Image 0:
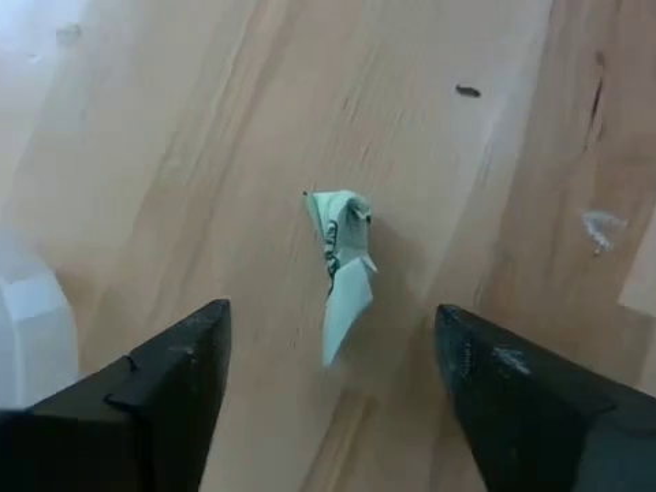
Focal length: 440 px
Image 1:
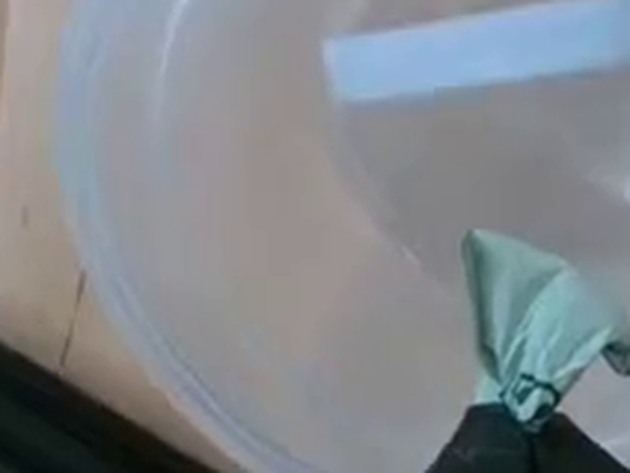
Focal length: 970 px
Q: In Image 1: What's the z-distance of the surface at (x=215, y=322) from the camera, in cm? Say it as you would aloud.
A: twenty-two centimetres
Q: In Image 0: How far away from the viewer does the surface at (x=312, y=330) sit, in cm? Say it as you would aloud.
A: thirteen centimetres
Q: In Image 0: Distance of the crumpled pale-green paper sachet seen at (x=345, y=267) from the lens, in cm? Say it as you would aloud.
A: twelve centimetres
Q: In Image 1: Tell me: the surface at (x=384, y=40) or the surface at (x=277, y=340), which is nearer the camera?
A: the surface at (x=384, y=40)
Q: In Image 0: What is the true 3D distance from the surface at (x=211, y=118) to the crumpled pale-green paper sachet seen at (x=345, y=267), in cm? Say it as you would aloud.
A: six centimetres
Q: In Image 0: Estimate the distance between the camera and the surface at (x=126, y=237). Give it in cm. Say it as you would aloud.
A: thirteen centimetres
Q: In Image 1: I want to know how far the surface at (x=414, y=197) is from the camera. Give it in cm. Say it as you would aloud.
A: nineteen centimetres
